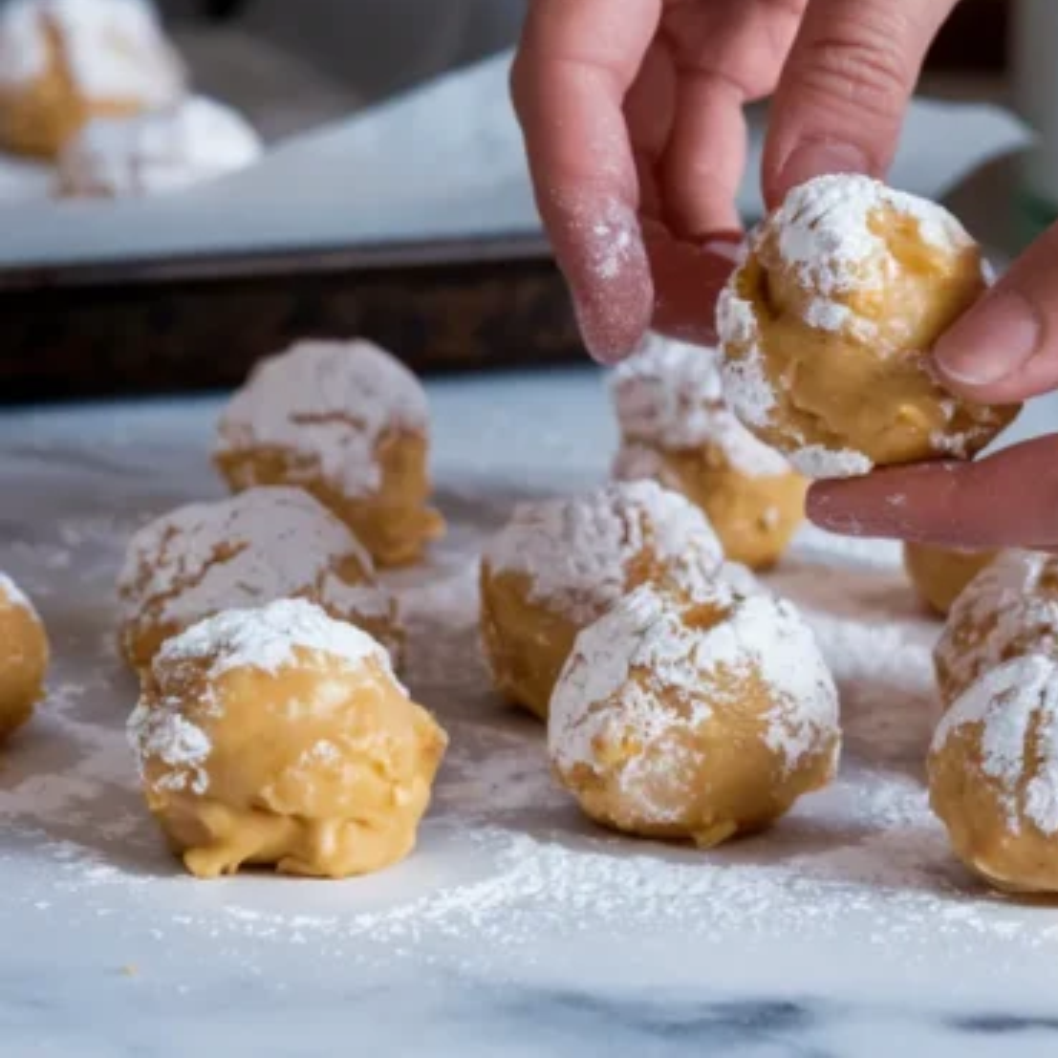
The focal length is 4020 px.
Query: Calculate the distance from the cookie dough ball at (282, 746) to the dough ball held between fingers at (852, 331). Give it in mm. No need to be exact. Return JSON.
Result: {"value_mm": 92}
Query: distance camera the dough ball held between fingers at (852, 331)
Give it in mm. No need to be exact. Return JSON.
Result: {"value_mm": 510}
Query: Compared with the cookie dough ball at (282, 746), is point (678, 399) farther from the camera? Return JSON.
Result: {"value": true}
Query: Find the distance between point (7, 852) and the camera. Give it in mm. No need to be exact. Return JSON.
Result: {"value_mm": 532}
